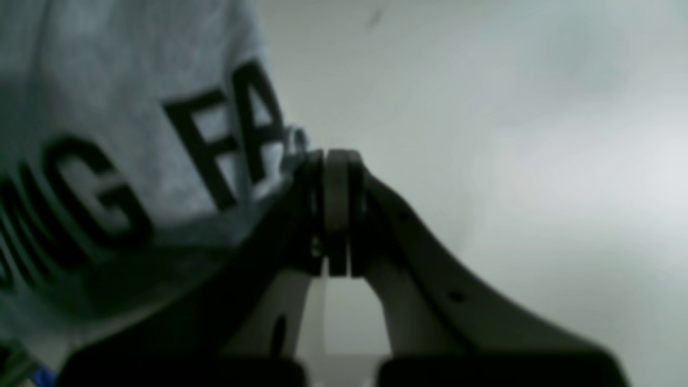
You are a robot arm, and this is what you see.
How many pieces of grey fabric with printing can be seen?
There is one piece of grey fabric with printing.
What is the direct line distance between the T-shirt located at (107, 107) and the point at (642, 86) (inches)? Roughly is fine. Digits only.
9
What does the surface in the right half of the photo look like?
It is a plain, pale, smooth surface with a slight sheen.
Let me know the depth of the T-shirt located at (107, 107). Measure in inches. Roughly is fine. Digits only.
5
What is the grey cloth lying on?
The grey cloth is lying on a pale, smooth surface.
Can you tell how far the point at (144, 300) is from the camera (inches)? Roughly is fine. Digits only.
5
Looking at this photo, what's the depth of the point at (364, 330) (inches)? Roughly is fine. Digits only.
6
